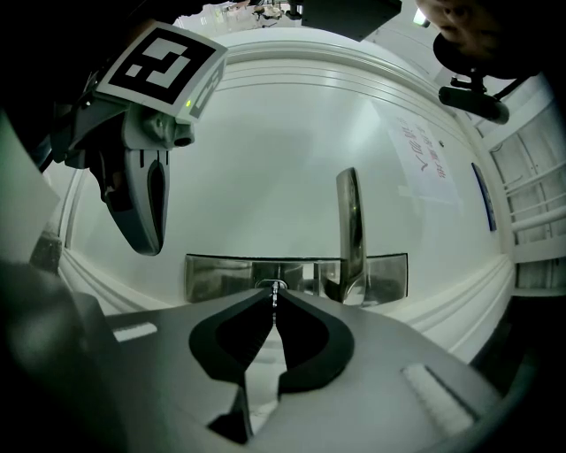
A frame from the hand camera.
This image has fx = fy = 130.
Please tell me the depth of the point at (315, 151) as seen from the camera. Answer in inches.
Roughly 8.1 inches from the viewpoint.
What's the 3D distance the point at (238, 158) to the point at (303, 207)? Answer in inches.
Just about 5.3 inches.
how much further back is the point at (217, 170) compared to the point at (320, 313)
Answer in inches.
by 5.4 inches
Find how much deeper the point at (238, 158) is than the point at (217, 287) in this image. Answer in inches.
It's 1.9 inches farther away.
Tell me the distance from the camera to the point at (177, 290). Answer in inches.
It's roughly 6.2 inches from the lens.
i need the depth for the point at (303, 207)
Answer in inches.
The depth is 7.4 inches.
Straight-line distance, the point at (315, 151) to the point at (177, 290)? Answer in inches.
It's about 12.3 inches.
